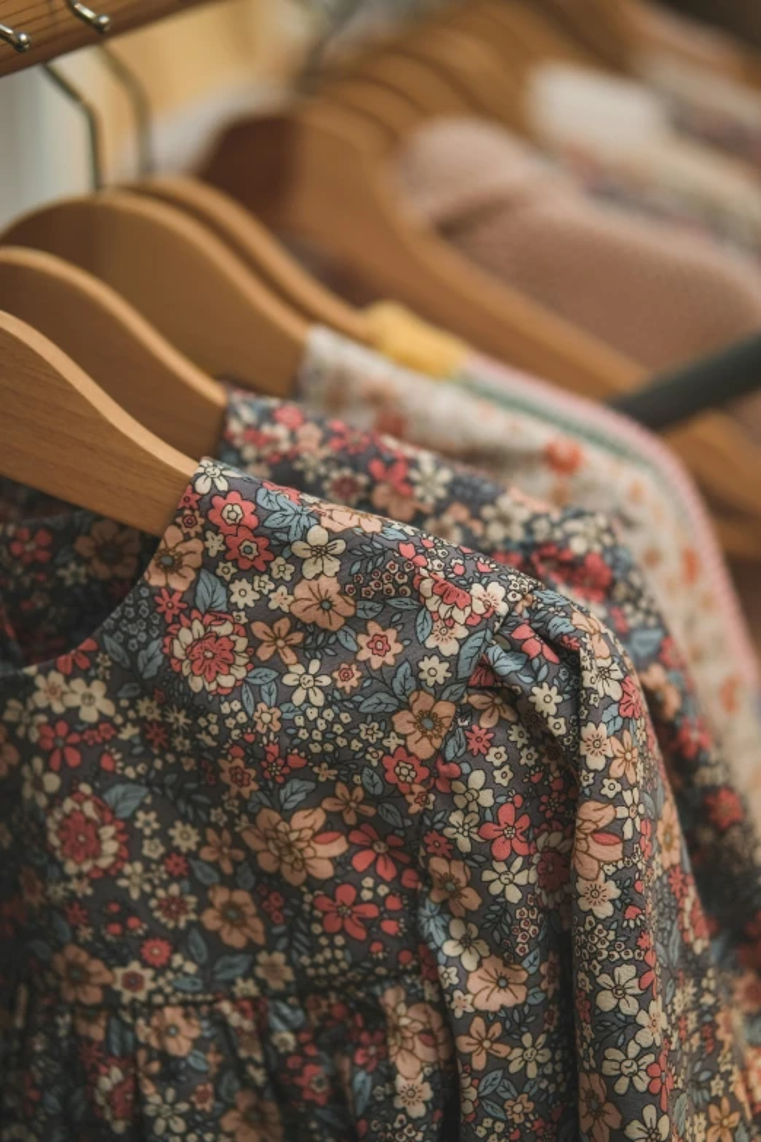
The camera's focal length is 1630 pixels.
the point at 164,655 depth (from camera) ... 52.2 centimeters
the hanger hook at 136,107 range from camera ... 68.6 centimeters
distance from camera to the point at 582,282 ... 79.4 centimeters
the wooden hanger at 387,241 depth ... 76.5 centimeters
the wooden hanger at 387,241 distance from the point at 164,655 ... 31.2 centimeters
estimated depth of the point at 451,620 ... 51.2 centimeters
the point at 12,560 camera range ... 55.4 centimeters
